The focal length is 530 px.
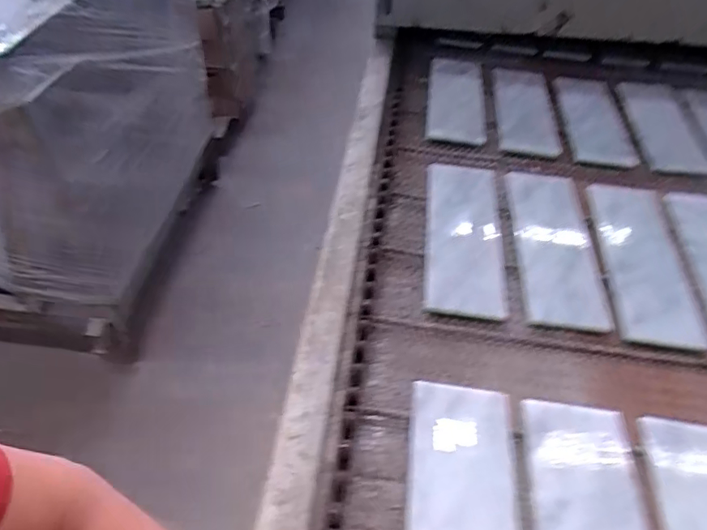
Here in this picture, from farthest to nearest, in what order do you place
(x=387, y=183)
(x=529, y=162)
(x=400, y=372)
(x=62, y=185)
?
(x=62, y=185)
(x=529, y=162)
(x=387, y=183)
(x=400, y=372)

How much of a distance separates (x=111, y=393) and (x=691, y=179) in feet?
4.753

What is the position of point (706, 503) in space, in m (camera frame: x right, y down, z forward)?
(0.355, 0.240, 0.530)

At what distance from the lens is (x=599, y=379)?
0.626 metres

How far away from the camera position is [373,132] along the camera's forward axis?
0.870 m

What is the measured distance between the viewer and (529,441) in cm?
56.0

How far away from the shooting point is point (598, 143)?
0.946 metres

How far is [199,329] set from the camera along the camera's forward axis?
1.532 meters

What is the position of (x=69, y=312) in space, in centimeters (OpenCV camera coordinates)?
(-70.2, 11.7, 130.1)

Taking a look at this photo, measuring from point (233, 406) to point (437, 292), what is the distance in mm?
936

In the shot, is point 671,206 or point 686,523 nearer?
point 686,523

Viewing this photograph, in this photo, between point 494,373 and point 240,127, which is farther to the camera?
point 240,127

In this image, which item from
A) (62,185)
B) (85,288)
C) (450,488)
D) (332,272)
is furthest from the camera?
(85,288)

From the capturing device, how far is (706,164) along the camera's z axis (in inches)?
36.37

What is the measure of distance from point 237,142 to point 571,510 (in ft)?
5.532

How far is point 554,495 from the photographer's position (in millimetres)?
523

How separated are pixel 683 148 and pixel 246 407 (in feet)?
3.814

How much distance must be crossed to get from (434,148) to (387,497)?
576 mm

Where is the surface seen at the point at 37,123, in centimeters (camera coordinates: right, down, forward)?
(-54.1, -24.3, 90.3)

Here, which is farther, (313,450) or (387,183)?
(387,183)

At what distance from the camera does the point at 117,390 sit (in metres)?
1.451

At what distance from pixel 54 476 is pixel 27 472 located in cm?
1.5

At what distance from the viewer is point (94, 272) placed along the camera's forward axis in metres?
1.200
